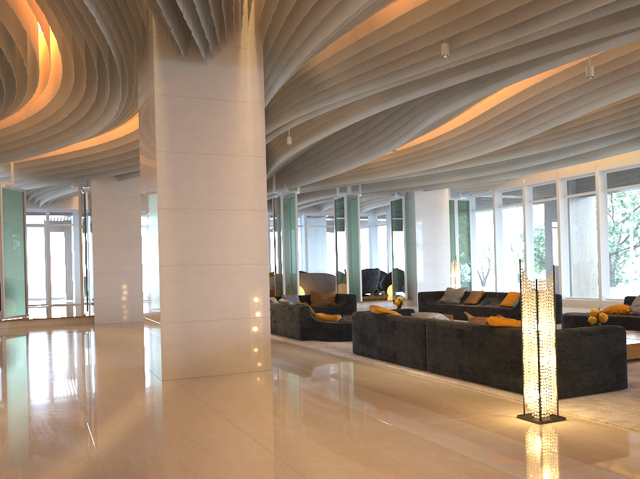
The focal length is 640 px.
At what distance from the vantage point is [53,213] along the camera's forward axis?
22.7 metres

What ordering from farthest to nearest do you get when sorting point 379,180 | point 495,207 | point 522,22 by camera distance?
point 495,207 > point 379,180 > point 522,22

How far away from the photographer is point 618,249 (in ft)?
51.5

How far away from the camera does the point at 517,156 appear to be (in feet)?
45.5

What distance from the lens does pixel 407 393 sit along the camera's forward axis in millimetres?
5811

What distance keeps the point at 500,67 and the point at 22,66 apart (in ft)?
23.0

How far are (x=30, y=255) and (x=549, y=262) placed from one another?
16992 millimetres

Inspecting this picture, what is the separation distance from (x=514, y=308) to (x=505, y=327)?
6471 mm

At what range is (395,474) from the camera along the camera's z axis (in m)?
3.51

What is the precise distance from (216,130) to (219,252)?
4.55 feet

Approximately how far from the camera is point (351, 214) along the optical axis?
64.1 ft

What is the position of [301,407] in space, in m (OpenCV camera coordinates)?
(-0.15, 1.42, 5.36)

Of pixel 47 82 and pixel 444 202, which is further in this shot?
pixel 444 202

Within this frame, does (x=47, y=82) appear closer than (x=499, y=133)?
Yes

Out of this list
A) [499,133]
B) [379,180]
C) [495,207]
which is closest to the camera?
[499,133]

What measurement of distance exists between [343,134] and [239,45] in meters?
5.91

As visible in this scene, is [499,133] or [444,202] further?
[444,202]

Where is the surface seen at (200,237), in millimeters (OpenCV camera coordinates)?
(-1332, -21, 7250)

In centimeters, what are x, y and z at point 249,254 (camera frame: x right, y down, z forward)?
(-82, 18, 746)

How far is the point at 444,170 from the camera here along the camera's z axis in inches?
617

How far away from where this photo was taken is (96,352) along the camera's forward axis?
9.90 m

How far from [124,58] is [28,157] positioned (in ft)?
20.6

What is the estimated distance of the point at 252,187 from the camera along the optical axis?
7.52 meters
